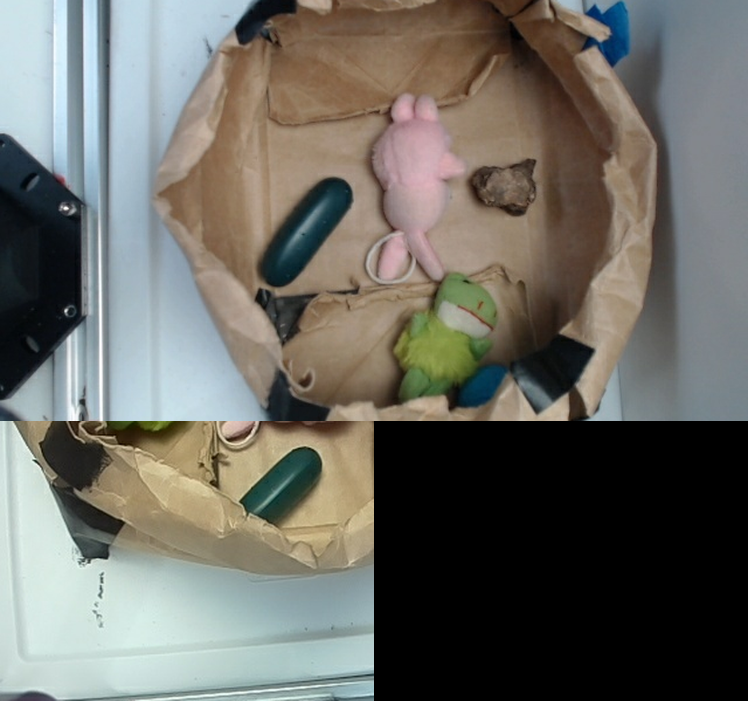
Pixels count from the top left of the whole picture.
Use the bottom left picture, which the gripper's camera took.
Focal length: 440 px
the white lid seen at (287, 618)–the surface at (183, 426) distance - 0.14 metres.
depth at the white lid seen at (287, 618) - 0.28 metres.
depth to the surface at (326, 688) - 0.27 metres.
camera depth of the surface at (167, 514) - 0.18 metres.
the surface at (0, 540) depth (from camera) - 0.31 metres.
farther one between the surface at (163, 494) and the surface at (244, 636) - The surface at (244, 636).
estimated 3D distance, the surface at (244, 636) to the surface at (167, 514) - 0.13 metres.
